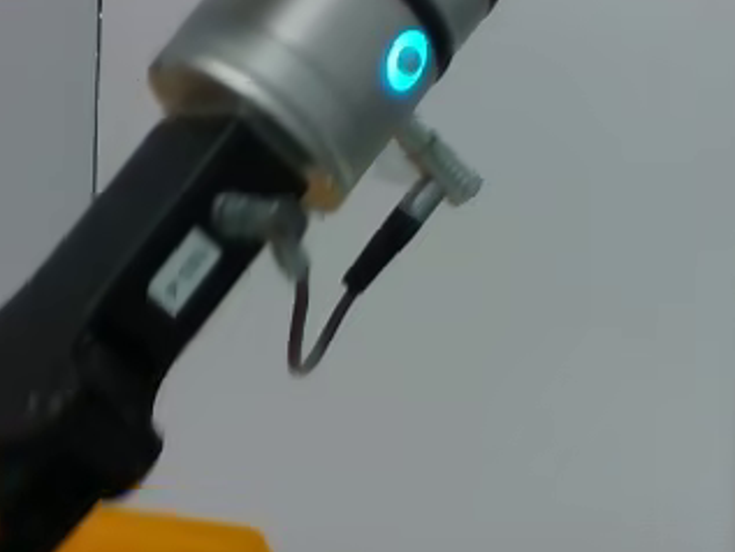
Distance of pixel (379, 307) relative to pixel (372, 365)? [cm] Just the number.

3.6

Give me the range from the camera to pixel (372, 365). [cm] Just the number.

86.5

Estimate the distance from the camera to pixel (316, 546). [cm] Just the number.

87.6

what depth is pixel (19, 1) at
[cm] Just the number.

80.4

Let me check the distance from pixel (564, 147) to pixel (19, 1). [cm] Just the number.

32.5

distance camera pixel (379, 307)
[cm] Just the number.

86.3

Can you tell how far pixel (467, 98) is from the camera? [cm] Just the number.

84.7

Is pixel (564, 147) less than 210 centimeters from the camera? (yes/no)

Yes

